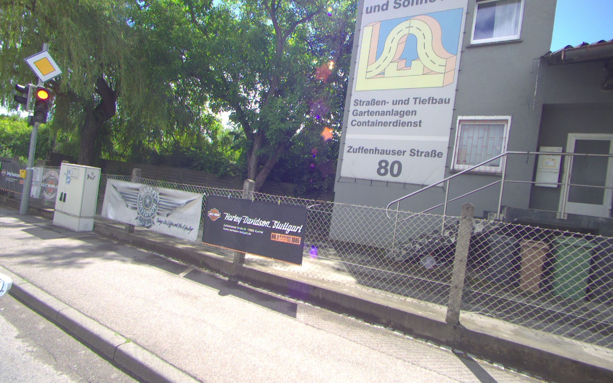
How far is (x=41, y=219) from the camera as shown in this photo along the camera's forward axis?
7.71 metres

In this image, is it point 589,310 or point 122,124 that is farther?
point 122,124

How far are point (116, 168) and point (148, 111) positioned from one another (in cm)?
395

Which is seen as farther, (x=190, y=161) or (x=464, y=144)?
(x=190, y=161)

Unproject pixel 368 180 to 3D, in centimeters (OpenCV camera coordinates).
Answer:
(181, -56, 942)

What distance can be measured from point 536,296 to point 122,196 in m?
8.14

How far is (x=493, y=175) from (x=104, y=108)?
20.1 m

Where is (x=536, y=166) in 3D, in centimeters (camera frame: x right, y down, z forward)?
(566, -80, 779)

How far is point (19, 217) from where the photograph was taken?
7.68 m

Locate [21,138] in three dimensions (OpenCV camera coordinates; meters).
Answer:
(-26.68, -5.56, 29.37)

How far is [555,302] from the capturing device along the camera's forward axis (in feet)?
17.4

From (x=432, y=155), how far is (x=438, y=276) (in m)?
3.51

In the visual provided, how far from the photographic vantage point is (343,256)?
730 centimetres

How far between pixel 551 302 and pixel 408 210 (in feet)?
13.2

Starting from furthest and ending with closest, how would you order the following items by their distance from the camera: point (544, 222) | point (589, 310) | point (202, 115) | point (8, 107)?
point (202, 115) → point (8, 107) → point (544, 222) → point (589, 310)

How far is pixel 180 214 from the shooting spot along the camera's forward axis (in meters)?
5.64

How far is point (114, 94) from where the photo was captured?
18.1 metres

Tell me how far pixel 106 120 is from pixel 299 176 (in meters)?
11.9

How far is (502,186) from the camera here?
25.3ft

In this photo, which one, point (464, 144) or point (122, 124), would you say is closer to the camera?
point (464, 144)

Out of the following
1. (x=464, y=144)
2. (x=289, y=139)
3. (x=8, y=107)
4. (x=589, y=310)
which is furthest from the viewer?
(x=8, y=107)

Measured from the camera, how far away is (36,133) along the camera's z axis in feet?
97.7

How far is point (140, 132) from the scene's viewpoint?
17432 millimetres
